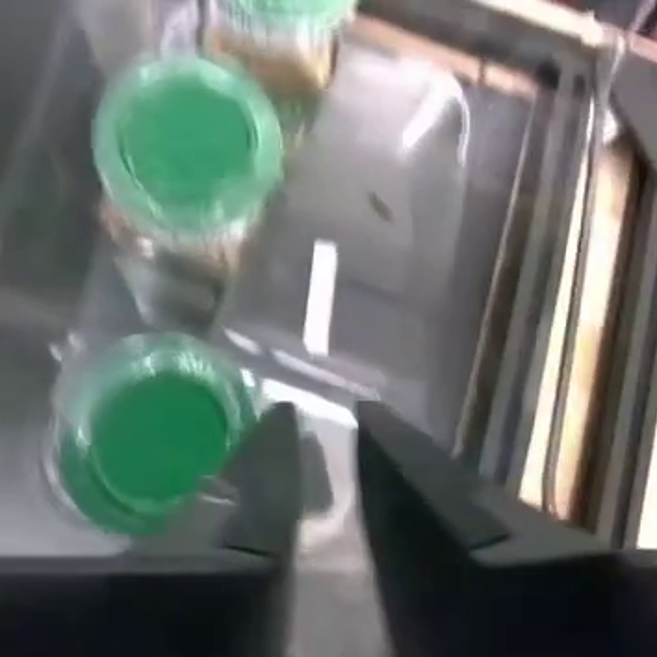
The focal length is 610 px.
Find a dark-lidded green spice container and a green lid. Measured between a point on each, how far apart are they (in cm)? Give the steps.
Dark-lidded green spice container: pixel (158, 399), depth: about 13.8 cm
Green lid: pixel (186, 123), depth: about 14.2 cm
Gap in the image plane: about 6.5 cm
Depth gap = 14.2 - 13.8 = 0.4 cm
Total distance = sqrt(gap in the image plane^2 + depth gap^2) = sqrt(6.5^2 + 0.4^2) = 6.5 cm
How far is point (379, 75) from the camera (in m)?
0.28
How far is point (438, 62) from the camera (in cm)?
28.2
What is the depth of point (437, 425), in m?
0.25
